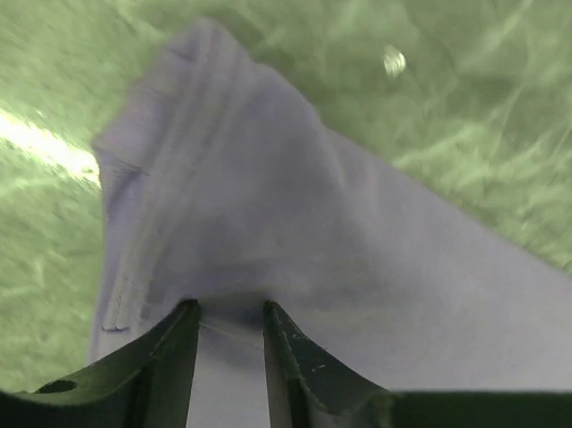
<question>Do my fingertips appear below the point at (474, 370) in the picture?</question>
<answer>No.</answer>
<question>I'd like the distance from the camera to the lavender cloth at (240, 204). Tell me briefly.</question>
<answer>0.133 metres from the camera.</answer>
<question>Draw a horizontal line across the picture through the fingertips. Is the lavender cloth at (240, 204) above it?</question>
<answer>Yes.</answer>
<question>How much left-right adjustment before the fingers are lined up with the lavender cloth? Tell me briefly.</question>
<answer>Should be 0.004 metres to the right.</answer>
